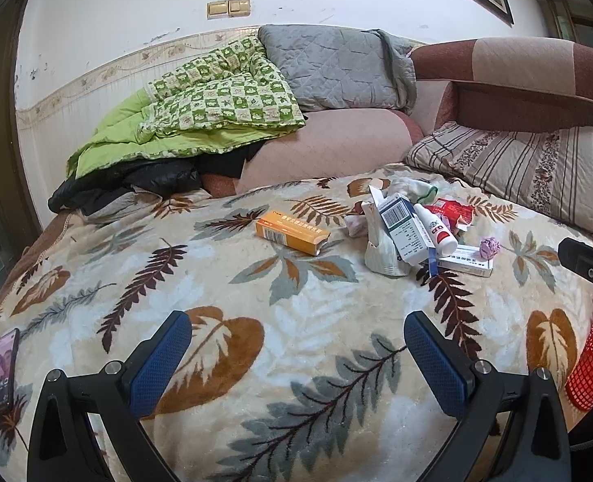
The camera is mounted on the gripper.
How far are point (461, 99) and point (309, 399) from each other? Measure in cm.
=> 111.5 cm
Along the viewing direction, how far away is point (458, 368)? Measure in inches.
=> 2.4 in
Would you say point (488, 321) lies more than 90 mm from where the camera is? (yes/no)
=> yes
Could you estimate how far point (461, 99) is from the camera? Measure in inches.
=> 28.9 in
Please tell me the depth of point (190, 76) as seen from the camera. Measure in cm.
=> 65.7 cm
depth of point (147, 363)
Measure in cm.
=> 6.7 cm
